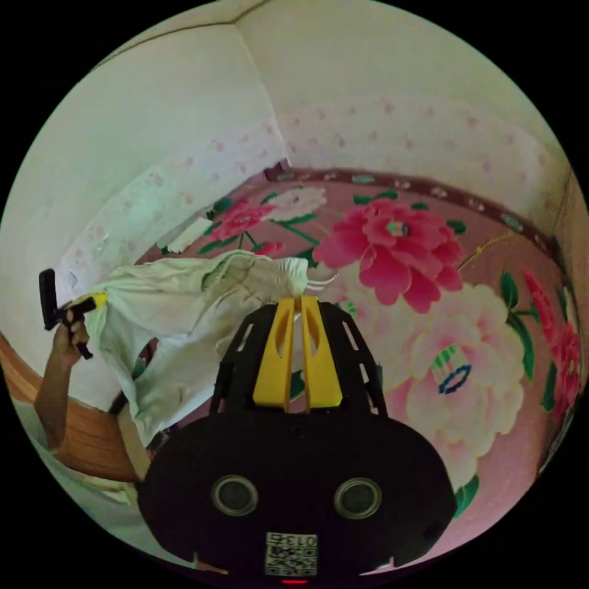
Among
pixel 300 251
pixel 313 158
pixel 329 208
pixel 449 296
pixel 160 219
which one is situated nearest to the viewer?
pixel 449 296

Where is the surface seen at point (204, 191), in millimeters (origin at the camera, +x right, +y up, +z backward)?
(-812, 968, -1220)

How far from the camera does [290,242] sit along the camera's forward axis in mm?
752

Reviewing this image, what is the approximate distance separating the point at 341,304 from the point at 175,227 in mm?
1516

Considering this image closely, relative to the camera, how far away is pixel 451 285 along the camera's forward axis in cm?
42.3

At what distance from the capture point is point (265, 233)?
2.831 ft

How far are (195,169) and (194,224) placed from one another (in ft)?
1.66

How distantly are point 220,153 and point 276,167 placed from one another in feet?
1.98

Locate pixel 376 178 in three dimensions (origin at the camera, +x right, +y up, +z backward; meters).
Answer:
(0.587, 0.897, -1.005)

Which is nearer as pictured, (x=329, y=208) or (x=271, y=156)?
(x=329, y=208)

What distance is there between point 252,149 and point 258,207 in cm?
80.2

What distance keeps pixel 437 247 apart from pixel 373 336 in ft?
1.56

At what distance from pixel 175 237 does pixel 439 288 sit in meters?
1.75

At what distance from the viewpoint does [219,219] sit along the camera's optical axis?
4.057ft

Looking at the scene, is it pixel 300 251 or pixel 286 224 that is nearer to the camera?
pixel 300 251

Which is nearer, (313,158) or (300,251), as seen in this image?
(300,251)

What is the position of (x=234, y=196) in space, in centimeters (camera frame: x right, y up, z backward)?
(-58.4, 97.8, -138.2)

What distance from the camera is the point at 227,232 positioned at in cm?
102.1

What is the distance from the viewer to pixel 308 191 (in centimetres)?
108.8

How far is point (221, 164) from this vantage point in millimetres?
1182

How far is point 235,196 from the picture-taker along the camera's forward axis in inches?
54.47

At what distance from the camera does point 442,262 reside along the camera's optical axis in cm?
48.2

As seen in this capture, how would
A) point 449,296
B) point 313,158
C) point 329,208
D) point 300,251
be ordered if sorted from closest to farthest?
1. point 449,296
2. point 300,251
3. point 329,208
4. point 313,158
